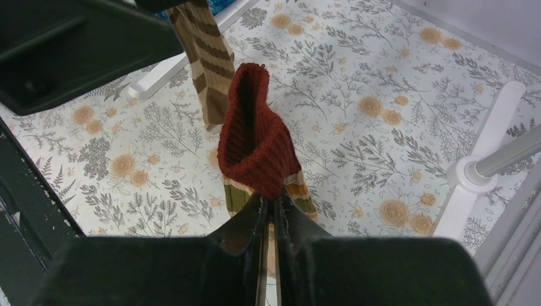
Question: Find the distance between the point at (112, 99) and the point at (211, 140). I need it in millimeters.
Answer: 223 mm

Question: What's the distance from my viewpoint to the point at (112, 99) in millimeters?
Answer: 523 mm

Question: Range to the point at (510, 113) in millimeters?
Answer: 426 mm

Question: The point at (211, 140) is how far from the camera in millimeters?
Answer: 471 mm

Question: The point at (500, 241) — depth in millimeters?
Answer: 385 mm

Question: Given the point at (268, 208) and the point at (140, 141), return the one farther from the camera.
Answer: the point at (140, 141)

